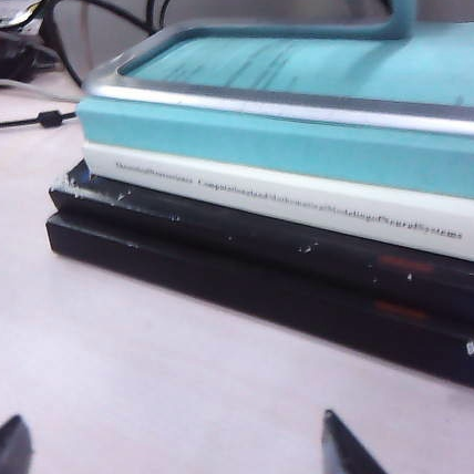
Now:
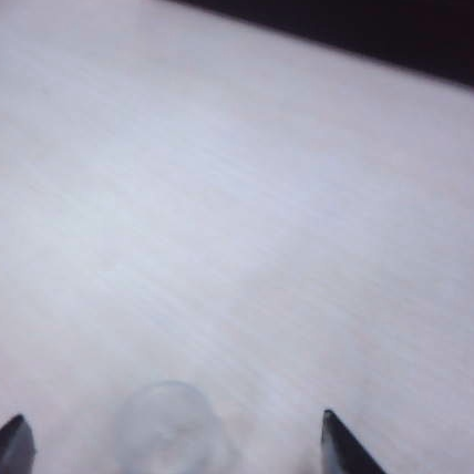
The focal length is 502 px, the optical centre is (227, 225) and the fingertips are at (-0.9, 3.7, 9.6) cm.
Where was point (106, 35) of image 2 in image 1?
[26, 295]
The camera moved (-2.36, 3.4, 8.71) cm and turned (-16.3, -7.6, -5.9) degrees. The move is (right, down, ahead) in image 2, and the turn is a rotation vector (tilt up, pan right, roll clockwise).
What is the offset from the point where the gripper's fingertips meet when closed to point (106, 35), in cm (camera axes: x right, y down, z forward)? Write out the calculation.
Match in image 1: (26, 295)
Lens distortion: small
With the camera's turn undone = (26, 295) rotated by (16.3, 7.6, 5.9) degrees = (100, 134)
Disparity in y = 134 - 35 = 99 px
Pixels from centre = 134 - 225 = -91 px
Depth = (focal length · move down - pixels from centre · move ahead) / disparity = (502 · 3.4 - (-91) · 8.71) / 99 = (1706.8 - (-792.61)) / 99 = 2499.41 / 99 = 25.2 cm
Right of the camera = (x - centre x) · depth / focal length = (106 - 227) · 25.2 / 502 = -6.1 cm
Down from the camera = (y - centre y) · depth / focal length = (35 - 225) · 25.2 / 502 = -9.5 cm
From the fingertips = (right, down, depth) - fingertips = (-6.1, -9.5, 25.2) - (-0.9, 3.7, 9.6) = (-5.2, -13.2, 15.6) cm
Between the fingers? no
